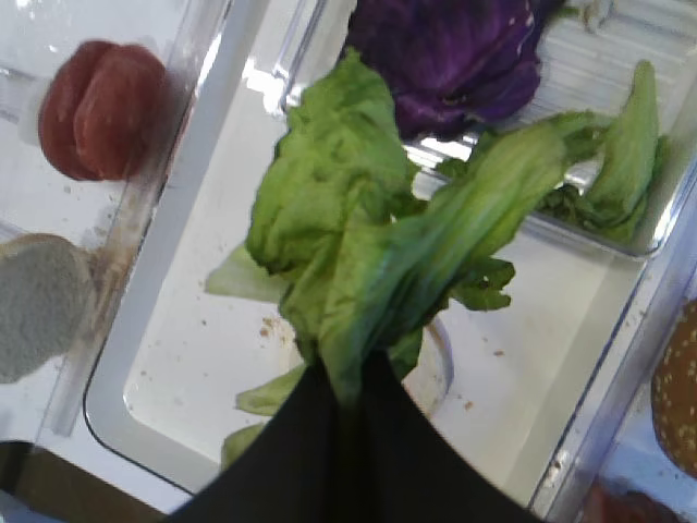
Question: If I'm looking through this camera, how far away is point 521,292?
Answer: 28.9 cm

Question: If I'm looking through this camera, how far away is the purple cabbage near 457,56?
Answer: 26.0 cm

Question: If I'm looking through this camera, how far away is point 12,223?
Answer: 35.3 cm

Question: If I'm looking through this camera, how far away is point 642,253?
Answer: 26.0 cm

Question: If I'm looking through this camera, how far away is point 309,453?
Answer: 7.7 cm

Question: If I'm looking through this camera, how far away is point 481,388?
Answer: 29.5 cm

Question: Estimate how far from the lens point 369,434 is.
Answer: 8.5 cm

